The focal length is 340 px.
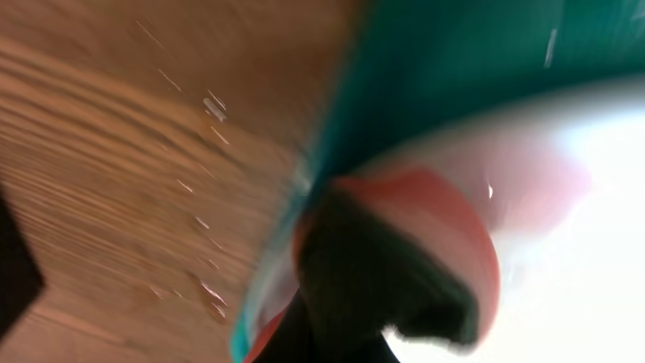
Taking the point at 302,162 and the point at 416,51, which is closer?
the point at 416,51

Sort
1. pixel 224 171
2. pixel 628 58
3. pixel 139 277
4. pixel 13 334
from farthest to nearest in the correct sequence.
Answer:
pixel 13 334
pixel 139 277
pixel 224 171
pixel 628 58

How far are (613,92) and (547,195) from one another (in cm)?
2.6

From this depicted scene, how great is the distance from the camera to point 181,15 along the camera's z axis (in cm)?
8.8

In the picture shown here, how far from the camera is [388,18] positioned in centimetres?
7.6

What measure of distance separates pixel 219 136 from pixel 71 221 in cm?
9.5

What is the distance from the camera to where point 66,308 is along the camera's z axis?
0.194 metres

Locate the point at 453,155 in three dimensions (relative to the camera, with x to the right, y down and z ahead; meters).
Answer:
(0.033, -0.007, 0.086)

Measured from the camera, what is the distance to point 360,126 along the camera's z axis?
9.1 centimetres

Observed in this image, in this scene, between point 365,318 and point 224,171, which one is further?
point 224,171

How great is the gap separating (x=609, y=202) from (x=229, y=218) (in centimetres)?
11.1

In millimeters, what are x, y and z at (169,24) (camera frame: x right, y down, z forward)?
(-41, -42, 90)

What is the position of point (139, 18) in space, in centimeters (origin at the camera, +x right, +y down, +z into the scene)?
(-4.9, -4.4, 9.1)

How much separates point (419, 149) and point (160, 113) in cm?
7.9

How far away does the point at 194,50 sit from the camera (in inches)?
3.63

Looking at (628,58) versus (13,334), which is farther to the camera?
(13,334)

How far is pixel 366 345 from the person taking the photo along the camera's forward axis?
0.203ft

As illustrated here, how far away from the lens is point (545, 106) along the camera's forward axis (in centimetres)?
7.4

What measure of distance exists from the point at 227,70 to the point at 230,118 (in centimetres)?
1.4

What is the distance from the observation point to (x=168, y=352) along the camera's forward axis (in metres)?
0.192

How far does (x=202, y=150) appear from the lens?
109mm

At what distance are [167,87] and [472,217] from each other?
94mm

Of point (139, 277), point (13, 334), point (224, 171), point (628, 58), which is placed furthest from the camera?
point (13, 334)
